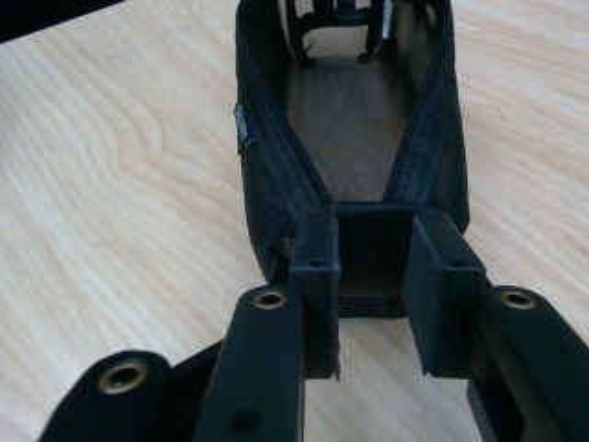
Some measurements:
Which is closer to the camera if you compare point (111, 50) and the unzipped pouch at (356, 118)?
unzipped pouch at (356, 118)
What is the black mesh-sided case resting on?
It is resting on a light surface with a wood-grain pattern.
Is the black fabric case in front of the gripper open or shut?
The black case is open, so its inside can be seen.
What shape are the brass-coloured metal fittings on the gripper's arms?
They are round, like small rings.
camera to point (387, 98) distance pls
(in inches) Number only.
9.4
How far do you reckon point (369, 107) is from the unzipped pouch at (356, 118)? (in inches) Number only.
0.5
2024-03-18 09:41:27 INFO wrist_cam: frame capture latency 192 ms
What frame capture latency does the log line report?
192 ms
